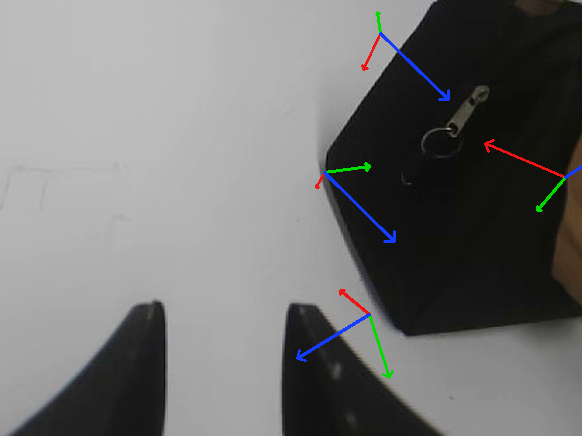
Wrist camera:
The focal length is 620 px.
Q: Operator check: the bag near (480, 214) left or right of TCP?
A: right
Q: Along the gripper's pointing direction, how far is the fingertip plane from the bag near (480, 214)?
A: 22.2 centimetres
